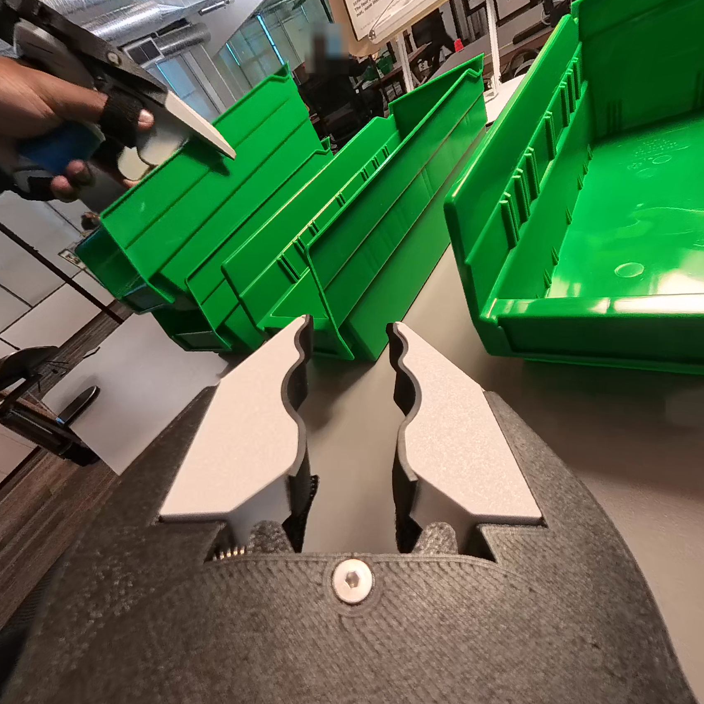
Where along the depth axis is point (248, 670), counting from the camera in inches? About 1.6 inches
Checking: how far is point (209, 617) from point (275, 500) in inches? About 0.9 inches
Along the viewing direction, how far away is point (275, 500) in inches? About 2.7 inches
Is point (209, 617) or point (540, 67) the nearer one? Point (209, 617)
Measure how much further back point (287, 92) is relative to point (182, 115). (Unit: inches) About 3.1 inches
